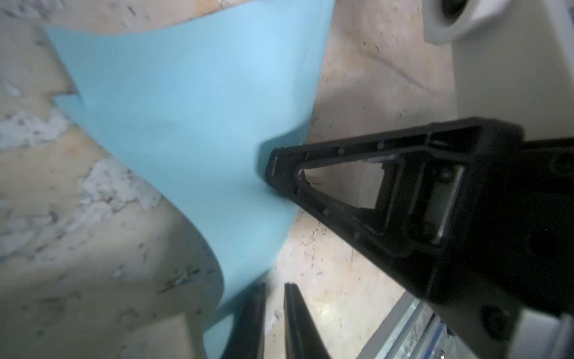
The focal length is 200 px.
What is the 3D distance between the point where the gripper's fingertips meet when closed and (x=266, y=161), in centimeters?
5.9

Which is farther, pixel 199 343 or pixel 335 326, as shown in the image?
pixel 335 326

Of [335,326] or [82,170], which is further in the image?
[335,326]

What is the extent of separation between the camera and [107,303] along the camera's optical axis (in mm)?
66

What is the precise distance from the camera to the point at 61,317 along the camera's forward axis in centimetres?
6.1

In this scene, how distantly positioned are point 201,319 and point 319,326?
0.07 m

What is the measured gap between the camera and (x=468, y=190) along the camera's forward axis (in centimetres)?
7.0

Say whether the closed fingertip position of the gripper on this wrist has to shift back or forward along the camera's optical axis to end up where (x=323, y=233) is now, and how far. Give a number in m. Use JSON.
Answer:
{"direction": "forward", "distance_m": 0.027}

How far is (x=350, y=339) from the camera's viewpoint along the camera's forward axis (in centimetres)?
13.5

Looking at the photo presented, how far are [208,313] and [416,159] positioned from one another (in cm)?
10.5

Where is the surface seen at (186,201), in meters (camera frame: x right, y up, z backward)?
(-0.035, -0.007, -0.076)

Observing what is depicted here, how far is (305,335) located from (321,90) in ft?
0.38

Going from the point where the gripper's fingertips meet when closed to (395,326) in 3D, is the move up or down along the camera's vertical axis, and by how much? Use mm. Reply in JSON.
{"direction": "down", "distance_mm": 64}

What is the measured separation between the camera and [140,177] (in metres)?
0.07

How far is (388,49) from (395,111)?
4.9cm

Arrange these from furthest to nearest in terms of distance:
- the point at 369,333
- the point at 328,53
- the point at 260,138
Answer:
1. the point at 369,333
2. the point at 328,53
3. the point at 260,138

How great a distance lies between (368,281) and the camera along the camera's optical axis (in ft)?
0.49

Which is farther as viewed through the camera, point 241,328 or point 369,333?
point 369,333

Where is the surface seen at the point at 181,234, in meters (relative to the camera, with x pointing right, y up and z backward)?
(-0.037, -0.020, -0.077)

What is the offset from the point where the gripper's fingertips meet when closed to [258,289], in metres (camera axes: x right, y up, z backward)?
(-0.009, 0.005, 0.007)

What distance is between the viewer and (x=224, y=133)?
8.3 centimetres

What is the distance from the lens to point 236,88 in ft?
0.28

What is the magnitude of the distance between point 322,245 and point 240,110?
86mm

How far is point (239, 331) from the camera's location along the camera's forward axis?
0.07 meters

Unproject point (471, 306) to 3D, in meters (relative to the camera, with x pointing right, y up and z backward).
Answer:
(0.064, -0.039, -0.066)

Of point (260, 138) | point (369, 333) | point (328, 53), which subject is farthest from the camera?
point (369, 333)
